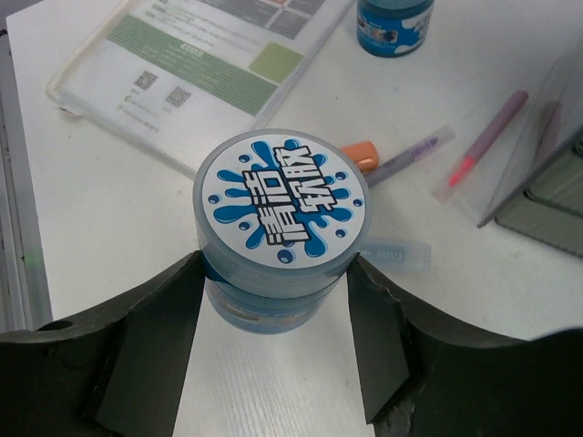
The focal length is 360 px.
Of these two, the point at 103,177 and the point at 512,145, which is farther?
the point at 103,177

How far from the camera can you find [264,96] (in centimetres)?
32.6

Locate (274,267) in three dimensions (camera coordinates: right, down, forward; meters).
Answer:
(-0.005, 0.013, 0.109)

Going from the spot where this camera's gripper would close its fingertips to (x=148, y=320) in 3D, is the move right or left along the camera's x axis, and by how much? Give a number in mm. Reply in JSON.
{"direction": "left", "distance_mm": 30}

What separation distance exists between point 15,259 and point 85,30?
0.868 feet

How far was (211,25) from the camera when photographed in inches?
14.43

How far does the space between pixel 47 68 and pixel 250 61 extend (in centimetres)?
23.7

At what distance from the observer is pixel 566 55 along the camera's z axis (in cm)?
29.4

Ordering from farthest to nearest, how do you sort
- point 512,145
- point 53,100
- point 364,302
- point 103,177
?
point 53,100
point 103,177
point 512,145
point 364,302

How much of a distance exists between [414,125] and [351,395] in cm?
21.7

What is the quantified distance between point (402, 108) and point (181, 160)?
198 millimetres

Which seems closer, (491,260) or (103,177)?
(491,260)

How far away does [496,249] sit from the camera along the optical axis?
256 millimetres

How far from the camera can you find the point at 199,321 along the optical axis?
0.893 ft

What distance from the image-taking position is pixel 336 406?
0.785 ft

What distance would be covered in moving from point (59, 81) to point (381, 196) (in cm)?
35.4

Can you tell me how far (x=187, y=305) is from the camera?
12.2cm

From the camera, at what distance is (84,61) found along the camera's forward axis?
1.241 ft

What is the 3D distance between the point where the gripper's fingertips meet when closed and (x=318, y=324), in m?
0.125

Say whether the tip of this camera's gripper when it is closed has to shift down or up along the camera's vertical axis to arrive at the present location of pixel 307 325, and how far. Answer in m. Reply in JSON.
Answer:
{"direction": "down", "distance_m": 0.057}

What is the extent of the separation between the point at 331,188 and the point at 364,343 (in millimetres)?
54

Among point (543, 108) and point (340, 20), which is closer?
point (543, 108)

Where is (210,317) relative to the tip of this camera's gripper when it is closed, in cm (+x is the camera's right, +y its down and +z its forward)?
(-5.6, 5.5, 12.3)

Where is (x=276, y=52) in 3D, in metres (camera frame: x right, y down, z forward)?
(-0.015, -0.165, 0.342)

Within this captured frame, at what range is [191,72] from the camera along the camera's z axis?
349mm

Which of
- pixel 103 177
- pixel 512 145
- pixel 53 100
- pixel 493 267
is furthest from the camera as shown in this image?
pixel 53 100

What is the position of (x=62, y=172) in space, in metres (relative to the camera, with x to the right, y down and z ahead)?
(-0.221, -0.050, 0.341)
